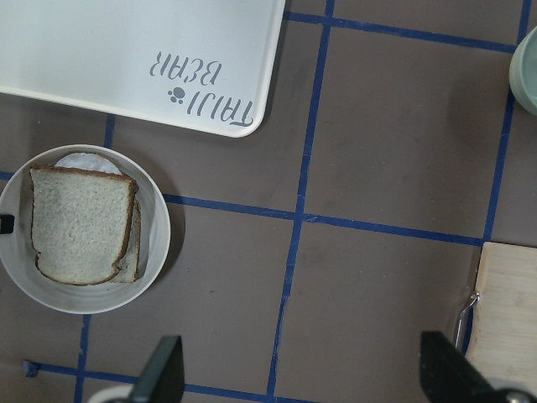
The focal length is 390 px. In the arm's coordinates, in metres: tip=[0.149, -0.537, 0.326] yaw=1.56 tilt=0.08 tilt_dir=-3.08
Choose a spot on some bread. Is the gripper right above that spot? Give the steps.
Bread: pixel (82, 207)
Spot straight below the gripper: (282, 245)
Offset right in the picture ≈ -0.232 m
Offset up in the picture ≈ 0.053 m
Picture right, in the arm's axes = (cos(yaw), sin(yaw)) = (cos(1.56), sin(1.56)) = (0.011, 1.000)
Picture up, in the arm's axes = (-sin(yaw), cos(yaw)) = (-1.000, 0.011)
Move = offset right × picture right + offset up × picture up = -0.232 × (0.011, 1.000) + 0.053 × (-1.000, 0.011) = (-0.056, -0.231) m
New position = tip + move = (0.149, -0.537) + (-0.056, -0.231) = (0.093, -0.768) m
Length of the move = √((-0.056)² + (-0.231)²) = 0.238 m
Lined up (within 0.02 m)? 0.238 ≥ 0.02, so no
